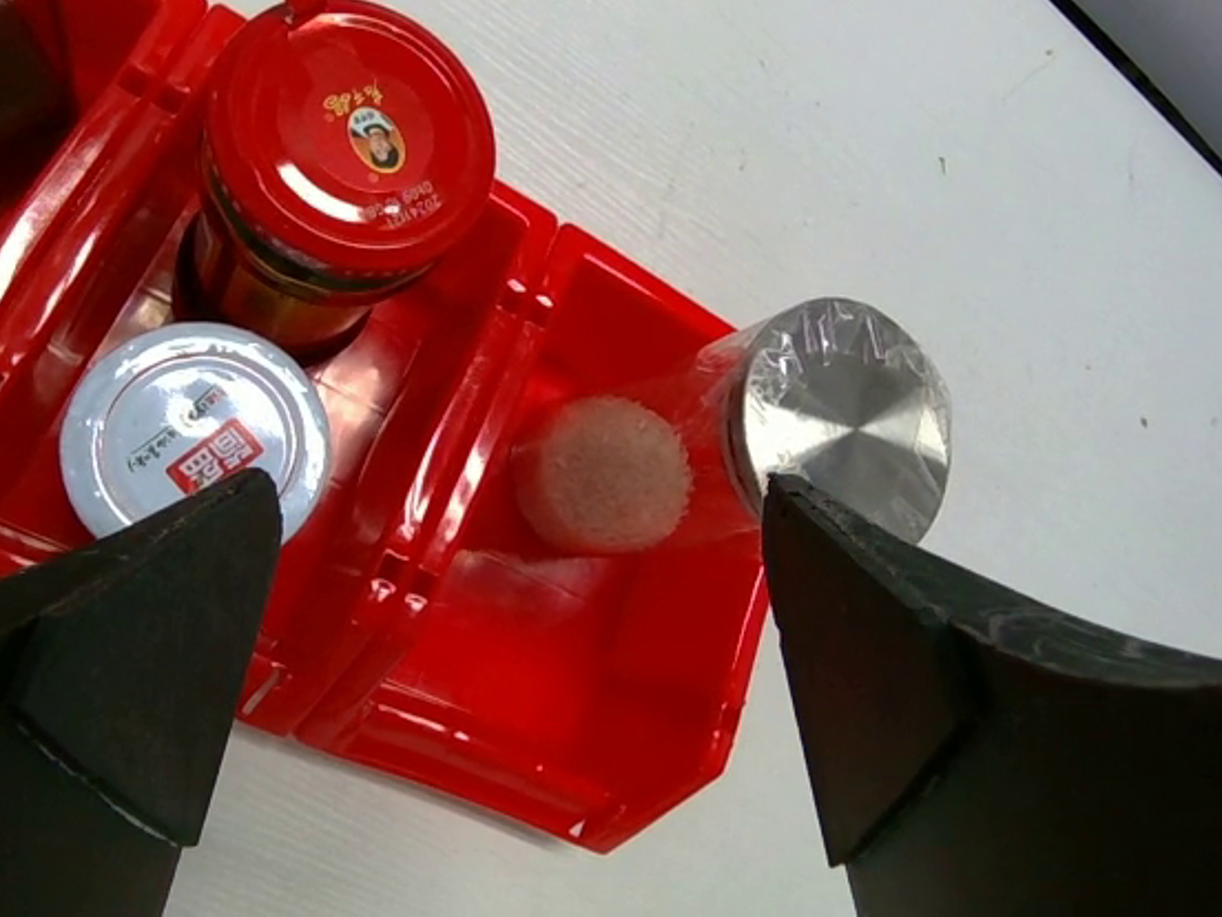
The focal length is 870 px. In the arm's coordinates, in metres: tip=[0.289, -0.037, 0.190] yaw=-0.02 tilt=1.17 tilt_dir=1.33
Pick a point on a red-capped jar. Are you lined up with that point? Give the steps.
Red-capped jar: at (350, 142)
Where the gripper would land, going straight down: (308, 541)
Gap right in the picture ~ -0.024 m (measured in the arm's xy plane; from this camera angle, the point appears right of the landing spot)
Gap up in the picture ~ 0.080 m
Picture right, in the arm's axes = (cos(yaw), sin(yaw)) = (cos(-0.02), sin(-0.02)) = (1.000, -0.020)
Picture up, in the arm's axes = (-sin(yaw), cos(yaw)) = (0.020, 1.000)
Move = gap right * picture right + gap up * picture up = -0.024 * (1.000, -0.020) + 0.080 * (0.020, 1.000) = (-0.022, 0.080) m
Target = tip + move = (0.289, -0.037) + (-0.022, 0.080) = (0.267, 0.043) m
Length of the move = sqrt((-0.022)**2 + 0.080**2) = 0.083 m
Lined up (within 0.02 m)? 0.083 >= 0.02, so no
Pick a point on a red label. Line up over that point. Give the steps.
Red label: at (233, 446)
Where the gripper would land, going straight down: (308, 541)
Gap right in the picture ~ -0.037 m
Gap up in the picture ~ 0.016 m
Picture right, in the arm's axes = (cos(yaw), sin(yaw)) = (cos(-0.02), sin(-0.02)) = (1.000, -0.020)
Picture up, in the arm's axes = (-sin(yaw), cos(yaw)) = (0.020, 1.000)
Move = gap right * picture right + gap up * picture up = -0.037 * (1.000, -0.020) + 0.016 * (0.020, 1.000) = (-0.037, 0.017) m
Target = tip + move = (0.289, -0.037) + (-0.037, 0.017) = (0.252, -0.020) m
Length of the move = sqrt((-0.037)**2 + 0.017**2) = 0.041 m
Lined up before moving (within 0.02 m)? 0.041 >= 0.02, so no
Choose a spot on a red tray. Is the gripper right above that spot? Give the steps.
Red tray: at (567, 694)
Where the gripper would land, going straight down: (308, 541)
Gap right in the picture ~ 0.103 m
Gap up in the picture ~ -0.055 m
Picture right, in the arm's axes = (cos(yaw), sin(yaw)) = (cos(-0.02), sin(-0.02)) = (1.000, -0.020)
Picture up, in the arm's axes = (-sin(yaw), cos(yaw)) = (0.020, 1.000)
Move = gap right * picture right + gap up * picture up = 0.103 * (1.000, -0.020) + (-0.055) * (0.020, 1.000) = (0.102, -0.057) m
Target = tip + move = (0.289, -0.037) + (0.102, -0.057) = (0.391, -0.094) m
Length of the move = sqrt(0.102**2 + (-0.057)**2) = 0.117 m
Lined up (within 0.02 m)? 0.117 >= 0.02, so no
